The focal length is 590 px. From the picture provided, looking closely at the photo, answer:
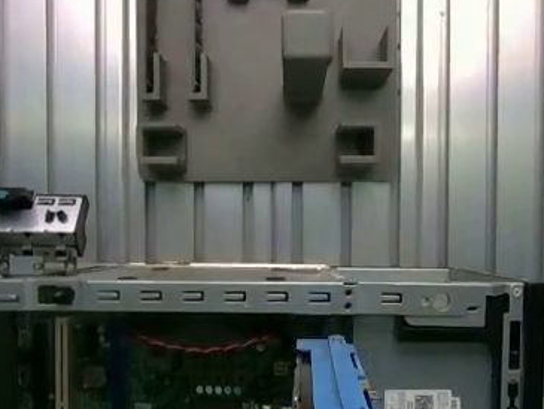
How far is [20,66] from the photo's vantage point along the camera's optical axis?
498 millimetres

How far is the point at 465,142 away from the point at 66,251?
0.317 metres

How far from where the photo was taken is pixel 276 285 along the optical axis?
30.6 cm

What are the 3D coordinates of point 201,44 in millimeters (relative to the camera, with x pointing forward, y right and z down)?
(481, -55, -125)

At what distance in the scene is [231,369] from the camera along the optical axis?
45.6 cm

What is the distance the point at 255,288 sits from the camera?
305 mm

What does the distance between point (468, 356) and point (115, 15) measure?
379mm

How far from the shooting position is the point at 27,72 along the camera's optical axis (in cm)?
49.7

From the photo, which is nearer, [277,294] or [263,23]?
[277,294]

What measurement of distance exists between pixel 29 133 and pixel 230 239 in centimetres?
18.5

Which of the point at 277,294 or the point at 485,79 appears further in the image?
the point at 485,79

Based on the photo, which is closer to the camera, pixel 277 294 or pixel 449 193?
pixel 277 294

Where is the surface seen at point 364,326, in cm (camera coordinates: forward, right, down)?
(31.8, 5.1, 6.7)

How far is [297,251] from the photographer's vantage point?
479mm

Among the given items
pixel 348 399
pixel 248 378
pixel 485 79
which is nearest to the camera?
pixel 348 399

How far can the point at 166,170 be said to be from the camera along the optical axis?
1.576 ft

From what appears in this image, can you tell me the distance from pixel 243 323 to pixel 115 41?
9.82 inches

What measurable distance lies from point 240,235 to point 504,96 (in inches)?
9.58

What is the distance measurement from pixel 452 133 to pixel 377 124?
83mm

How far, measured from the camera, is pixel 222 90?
48.1 cm

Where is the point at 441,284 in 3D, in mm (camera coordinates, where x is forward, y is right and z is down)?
(303, 89, 42)

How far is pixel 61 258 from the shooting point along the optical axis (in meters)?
0.359

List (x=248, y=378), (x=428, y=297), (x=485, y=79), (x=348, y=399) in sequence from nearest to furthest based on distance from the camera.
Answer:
(x=348, y=399) → (x=428, y=297) → (x=248, y=378) → (x=485, y=79)
